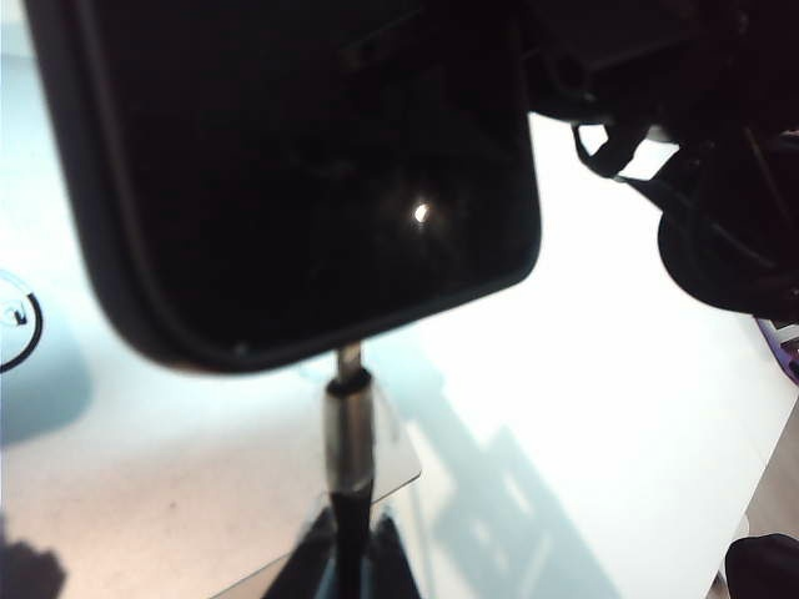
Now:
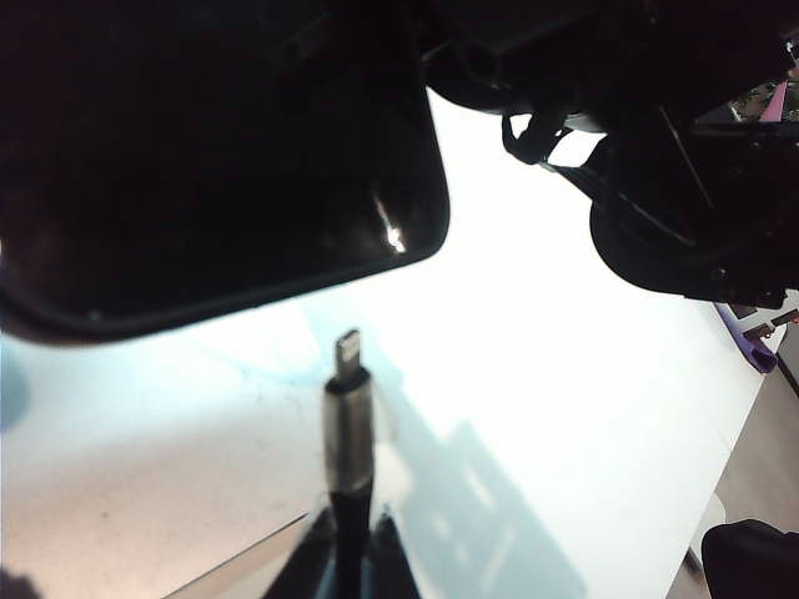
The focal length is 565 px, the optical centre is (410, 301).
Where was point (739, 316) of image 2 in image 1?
[778, 326]
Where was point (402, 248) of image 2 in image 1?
moved
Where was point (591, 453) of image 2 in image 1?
[627, 465]
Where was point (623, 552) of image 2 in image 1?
[659, 565]
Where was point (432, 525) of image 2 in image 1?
[473, 531]
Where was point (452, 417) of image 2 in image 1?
[492, 424]
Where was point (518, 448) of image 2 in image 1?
[556, 457]
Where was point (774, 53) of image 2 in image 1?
out of view
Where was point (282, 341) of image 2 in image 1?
hidden
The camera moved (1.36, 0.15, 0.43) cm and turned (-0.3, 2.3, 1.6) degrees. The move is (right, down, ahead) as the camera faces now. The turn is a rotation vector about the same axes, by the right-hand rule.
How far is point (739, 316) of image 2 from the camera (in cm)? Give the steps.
Same point in image 1: (778, 326)
Lens distortion: small
With the camera's turn undone = (778, 326) rotated by (0.3, -2.3, -1.6) degrees = (747, 313)
Shift in x = 747 − 739 = 8 px, too small to triangulate
Depth ≈ 93.0 cm
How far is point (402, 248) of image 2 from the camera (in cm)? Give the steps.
Same point in image 1: it moved, so can't triangulate
Depth ≈ 9.3 cm
